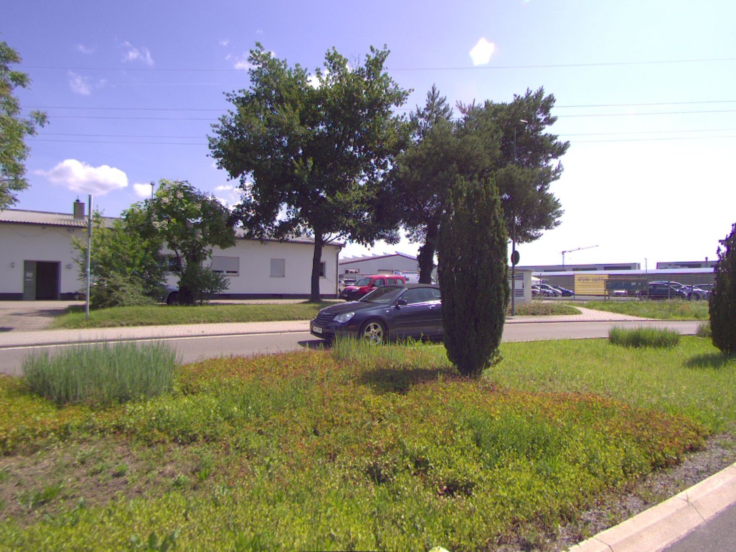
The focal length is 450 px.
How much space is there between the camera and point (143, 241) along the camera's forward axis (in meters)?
16.5

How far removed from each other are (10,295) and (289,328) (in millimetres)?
20629

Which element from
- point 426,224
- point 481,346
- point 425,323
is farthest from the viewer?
point 426,224

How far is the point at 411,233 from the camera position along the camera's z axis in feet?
68.3

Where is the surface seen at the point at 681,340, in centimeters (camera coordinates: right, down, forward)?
(805, 160, 1197)

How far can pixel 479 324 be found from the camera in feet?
21.0

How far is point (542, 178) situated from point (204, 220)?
13.8 m

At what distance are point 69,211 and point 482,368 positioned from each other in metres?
37.0

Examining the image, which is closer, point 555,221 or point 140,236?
point 140,236

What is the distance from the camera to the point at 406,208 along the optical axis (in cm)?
2092

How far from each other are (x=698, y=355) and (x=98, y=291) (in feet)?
56.5

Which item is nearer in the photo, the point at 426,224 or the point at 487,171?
the point at 487,171

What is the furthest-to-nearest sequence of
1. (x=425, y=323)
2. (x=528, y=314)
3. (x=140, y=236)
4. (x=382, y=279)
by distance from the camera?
(x=382, y=279) > (x=528, y=314) > (x=140, y=236) > (x=425, y=323)

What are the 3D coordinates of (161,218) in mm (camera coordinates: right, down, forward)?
(-8057, -2141, 17394)

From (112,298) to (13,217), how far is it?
13.6 meters

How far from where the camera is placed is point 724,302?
962 centimetres

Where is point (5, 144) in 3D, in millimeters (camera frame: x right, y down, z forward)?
(-15004, -5220, 18221)

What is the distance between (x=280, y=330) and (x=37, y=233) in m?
20.6

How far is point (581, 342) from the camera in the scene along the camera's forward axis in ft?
35.2

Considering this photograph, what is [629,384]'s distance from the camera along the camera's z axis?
6509mm

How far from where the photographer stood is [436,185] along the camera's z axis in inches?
719

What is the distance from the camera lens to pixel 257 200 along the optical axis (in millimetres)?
21553

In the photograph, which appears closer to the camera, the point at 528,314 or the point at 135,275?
the point at 135,275
